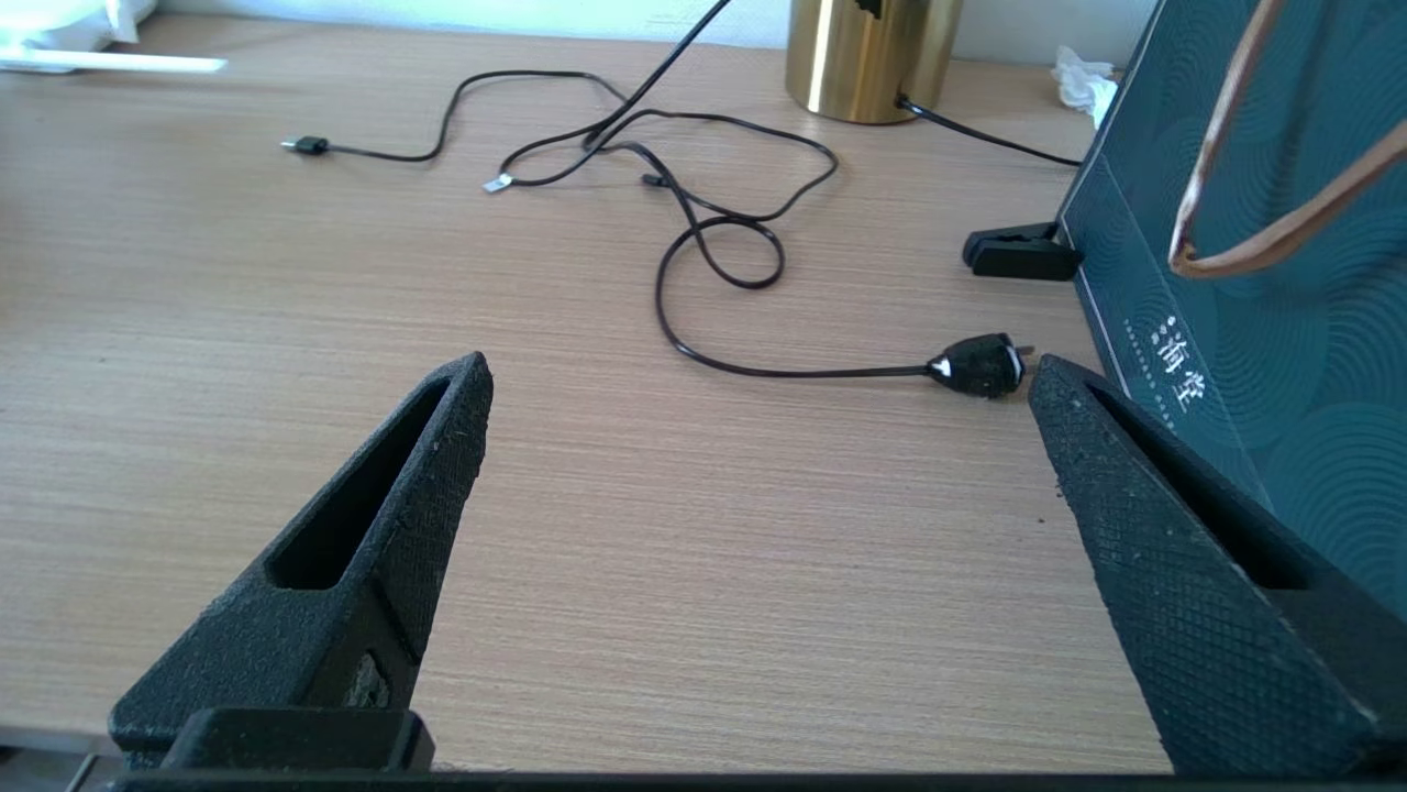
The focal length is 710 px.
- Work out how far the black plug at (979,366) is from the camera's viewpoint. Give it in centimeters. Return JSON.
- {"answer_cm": 32.7}
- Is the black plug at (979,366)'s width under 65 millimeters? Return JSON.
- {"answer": true}
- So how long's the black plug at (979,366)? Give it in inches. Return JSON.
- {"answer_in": 1.7}
